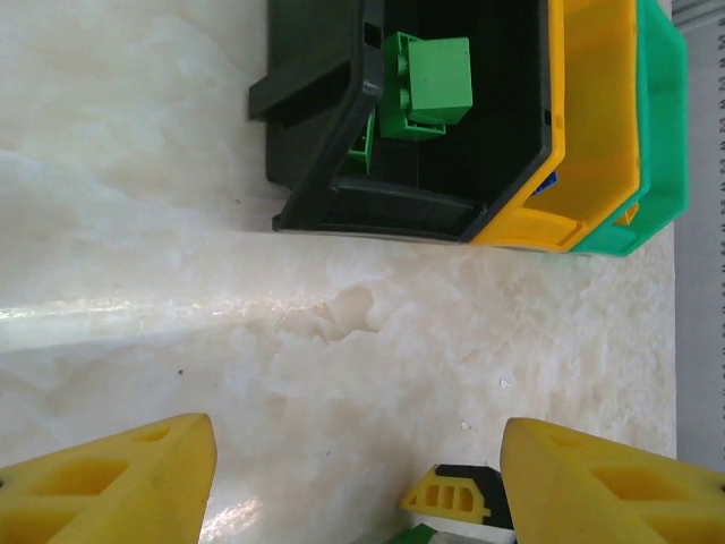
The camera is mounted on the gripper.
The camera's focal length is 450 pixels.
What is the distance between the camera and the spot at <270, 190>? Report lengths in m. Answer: The depth is 0.203 m.
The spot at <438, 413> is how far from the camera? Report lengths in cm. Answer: Close to 27.9 cm.
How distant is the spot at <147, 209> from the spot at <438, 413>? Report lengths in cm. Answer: It comes to 20.4 cm.
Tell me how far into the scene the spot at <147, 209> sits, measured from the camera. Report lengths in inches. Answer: Estimated at 6.6 in.
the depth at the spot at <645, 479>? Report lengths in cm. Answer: I'd say 7.0 cm.
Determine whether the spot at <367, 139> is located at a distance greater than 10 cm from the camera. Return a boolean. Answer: true
